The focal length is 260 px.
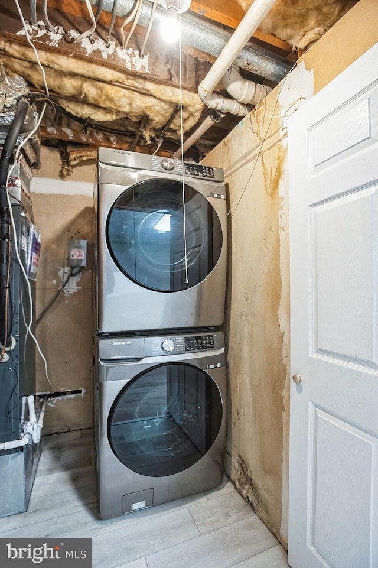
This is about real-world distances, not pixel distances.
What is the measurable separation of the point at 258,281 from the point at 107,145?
1.66 metres

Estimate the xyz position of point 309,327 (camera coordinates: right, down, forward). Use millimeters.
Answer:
(477, 173, 1023)

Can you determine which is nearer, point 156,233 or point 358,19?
point 358,19

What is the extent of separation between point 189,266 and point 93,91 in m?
1.15

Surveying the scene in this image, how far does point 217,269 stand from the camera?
5.02 feet

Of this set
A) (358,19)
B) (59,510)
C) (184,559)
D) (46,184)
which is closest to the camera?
(358,19)

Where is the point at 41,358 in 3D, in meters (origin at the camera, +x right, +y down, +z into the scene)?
(-1.18, 0.60, 2.06)

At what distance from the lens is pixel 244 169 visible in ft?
4.93

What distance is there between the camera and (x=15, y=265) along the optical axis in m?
1.36

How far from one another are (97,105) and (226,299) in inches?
58.8

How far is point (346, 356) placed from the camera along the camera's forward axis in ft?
2.88

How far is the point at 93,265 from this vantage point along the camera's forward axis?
7.17 feet

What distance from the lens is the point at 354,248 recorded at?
847 millimetres

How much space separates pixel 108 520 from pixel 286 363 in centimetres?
122

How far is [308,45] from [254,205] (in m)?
0.70

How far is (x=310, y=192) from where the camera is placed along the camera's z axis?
1.01 m

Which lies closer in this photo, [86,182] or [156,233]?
[156,233]

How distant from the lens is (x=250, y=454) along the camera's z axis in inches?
56.5

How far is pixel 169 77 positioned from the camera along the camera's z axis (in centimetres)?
141

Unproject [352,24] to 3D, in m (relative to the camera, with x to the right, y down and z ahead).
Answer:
(0.58, -0.91, 0.91)

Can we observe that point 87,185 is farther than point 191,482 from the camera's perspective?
Yes

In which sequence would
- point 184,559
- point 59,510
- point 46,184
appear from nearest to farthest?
point 184,559
point 59,510
point 46,184

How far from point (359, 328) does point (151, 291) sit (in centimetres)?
93
